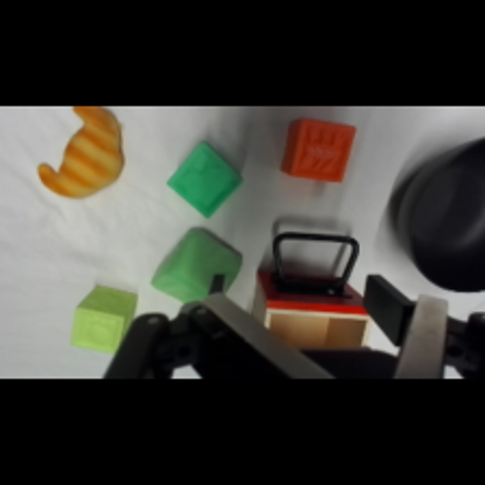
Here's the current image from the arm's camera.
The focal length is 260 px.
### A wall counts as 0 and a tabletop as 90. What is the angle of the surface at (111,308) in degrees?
About 2 degrees.

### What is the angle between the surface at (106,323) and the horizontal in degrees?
About 3 degrees.

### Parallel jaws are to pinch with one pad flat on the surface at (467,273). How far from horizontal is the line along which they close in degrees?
About 11 degrees.

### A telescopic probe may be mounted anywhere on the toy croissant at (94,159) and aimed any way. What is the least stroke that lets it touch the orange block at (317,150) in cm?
About 17.9 cm.

